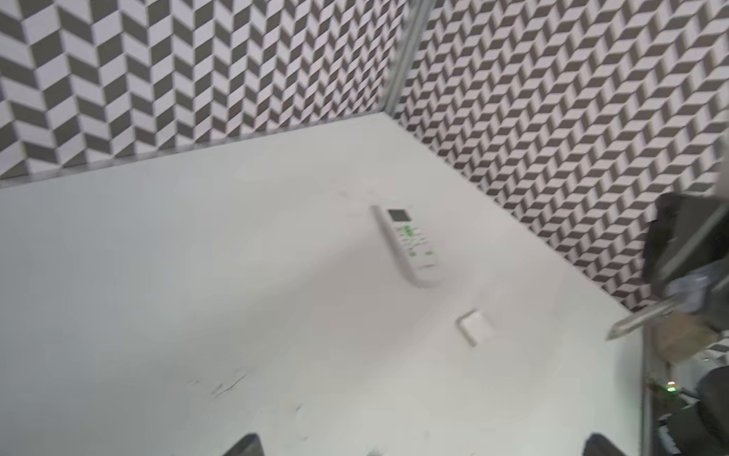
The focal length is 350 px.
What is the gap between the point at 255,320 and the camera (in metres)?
0.376

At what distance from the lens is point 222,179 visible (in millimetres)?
512

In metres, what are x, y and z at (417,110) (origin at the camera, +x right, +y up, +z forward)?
(0.137, 0.258, 0.842)

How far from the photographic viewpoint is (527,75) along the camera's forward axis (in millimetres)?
671

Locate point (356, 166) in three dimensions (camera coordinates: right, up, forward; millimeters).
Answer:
(-6, 100, 649)

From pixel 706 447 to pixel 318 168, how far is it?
2.167 feet

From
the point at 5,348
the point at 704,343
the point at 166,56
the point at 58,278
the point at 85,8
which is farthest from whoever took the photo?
the point at 704,343

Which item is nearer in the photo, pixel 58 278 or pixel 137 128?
pixel 58 278

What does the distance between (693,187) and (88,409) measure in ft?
2.816

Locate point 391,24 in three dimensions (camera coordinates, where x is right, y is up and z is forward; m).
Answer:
(0.063, 0.380, 0.731)

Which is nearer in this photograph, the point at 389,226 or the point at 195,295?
the point at 195,295

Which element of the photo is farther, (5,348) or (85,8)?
(85,8)

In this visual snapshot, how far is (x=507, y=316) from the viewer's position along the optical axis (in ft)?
1.651

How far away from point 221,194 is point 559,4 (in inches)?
25.09

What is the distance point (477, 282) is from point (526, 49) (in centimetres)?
44.3

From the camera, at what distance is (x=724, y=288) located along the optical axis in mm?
135

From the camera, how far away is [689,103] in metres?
0.529

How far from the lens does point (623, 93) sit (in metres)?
0.582

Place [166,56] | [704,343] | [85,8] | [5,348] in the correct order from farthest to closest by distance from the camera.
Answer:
1. [704,343]
2. [166,56]
3. [85,8]
4. [5,348]

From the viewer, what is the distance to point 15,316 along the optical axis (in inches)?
12.57

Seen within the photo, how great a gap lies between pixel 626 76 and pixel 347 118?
0.538m

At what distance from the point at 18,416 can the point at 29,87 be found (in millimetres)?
286

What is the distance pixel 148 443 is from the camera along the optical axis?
279 millimetres
